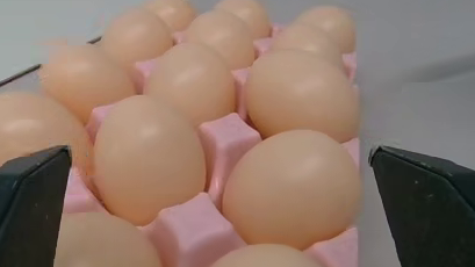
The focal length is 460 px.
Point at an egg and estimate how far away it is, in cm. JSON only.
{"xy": [149, 156], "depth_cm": 14.7}
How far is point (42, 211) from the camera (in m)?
0.085
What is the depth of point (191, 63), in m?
0.188
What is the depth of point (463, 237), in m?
0.072
